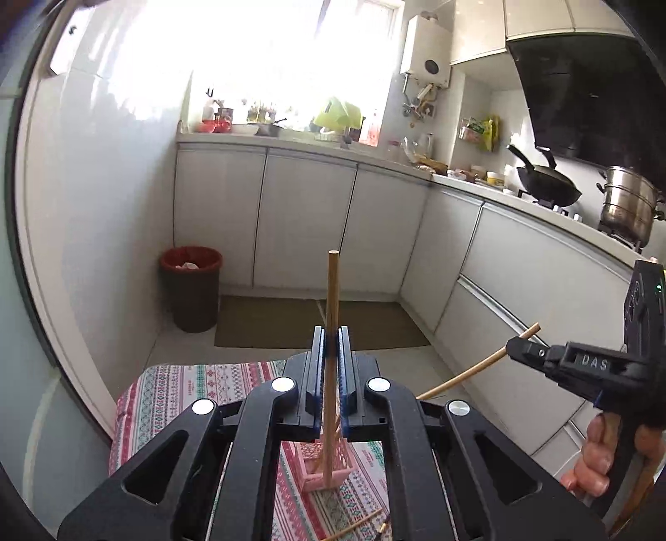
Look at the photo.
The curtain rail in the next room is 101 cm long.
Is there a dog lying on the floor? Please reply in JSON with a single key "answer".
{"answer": "no"}
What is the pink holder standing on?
A patterned cloth
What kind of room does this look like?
A kitchen
How far from the red-lined waste bin near [192, 287] is the patterned tablecloth near [167, 387]? Use a full sentence.
The Euclidean distance from the patterned tablecloth near [167, 387] to the red-lined waste bin near [192, 287] measures 515mm.
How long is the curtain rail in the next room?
101 cm
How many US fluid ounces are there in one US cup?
8 fluid ounces
